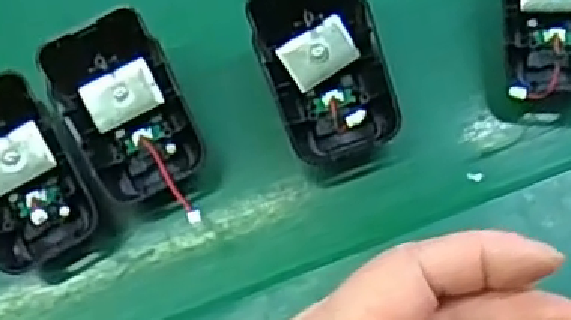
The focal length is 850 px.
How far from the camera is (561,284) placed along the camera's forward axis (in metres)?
0.315

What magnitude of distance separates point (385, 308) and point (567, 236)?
0.439 feet

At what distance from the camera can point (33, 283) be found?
34.1cm

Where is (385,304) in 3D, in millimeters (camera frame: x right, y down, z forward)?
(25, 36, 210)

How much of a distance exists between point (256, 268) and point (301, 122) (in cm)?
5.9

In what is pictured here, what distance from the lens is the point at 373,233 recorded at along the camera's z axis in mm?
332

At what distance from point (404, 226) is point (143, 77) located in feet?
0.387

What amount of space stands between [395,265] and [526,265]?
0.110ft

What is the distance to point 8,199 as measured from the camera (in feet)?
1.097

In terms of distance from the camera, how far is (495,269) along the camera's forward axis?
0.215 m

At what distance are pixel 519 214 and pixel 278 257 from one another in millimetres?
94

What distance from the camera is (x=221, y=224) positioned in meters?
0.336

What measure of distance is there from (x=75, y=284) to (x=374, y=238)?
118mm

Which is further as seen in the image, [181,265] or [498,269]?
[181,265]

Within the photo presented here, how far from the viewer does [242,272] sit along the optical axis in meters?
0.332

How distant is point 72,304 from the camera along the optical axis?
0.335 m

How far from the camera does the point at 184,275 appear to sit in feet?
1.096

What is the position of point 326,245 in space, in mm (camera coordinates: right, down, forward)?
(16, 33, 331)

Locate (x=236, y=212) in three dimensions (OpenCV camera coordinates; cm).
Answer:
(-1.9, 2.1, 33.8)

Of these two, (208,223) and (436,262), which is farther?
(208,223)
